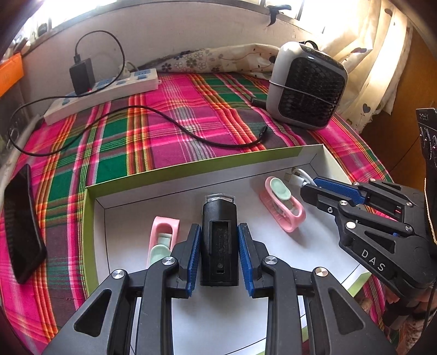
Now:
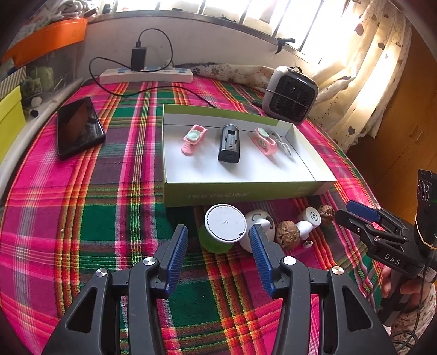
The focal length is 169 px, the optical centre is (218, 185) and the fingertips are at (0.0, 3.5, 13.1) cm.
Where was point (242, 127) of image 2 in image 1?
[241, 174]
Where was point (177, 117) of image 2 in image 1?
[124, 195]
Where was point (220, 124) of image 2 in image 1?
[198, 182]
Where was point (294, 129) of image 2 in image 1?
[324, 152]
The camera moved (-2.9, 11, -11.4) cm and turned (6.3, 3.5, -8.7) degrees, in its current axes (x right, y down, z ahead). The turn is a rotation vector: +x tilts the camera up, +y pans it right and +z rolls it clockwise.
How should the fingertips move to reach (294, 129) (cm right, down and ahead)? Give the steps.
In image 1: (324, 152)
Lens distortion: too large to triangulate
Depth ≈ 28.8 cm
Right of the camera ≈ 14.7 cm
Down from the camera ≈ -10.9 cm
Offset = (right, down, depth) - fingertips = (14.7, -10.9, 28.8) - (0.0, 3.5, 13.1) = (14.7, -14.4, 15.7) cm
If I closed now, would that point be between the fingertips? no
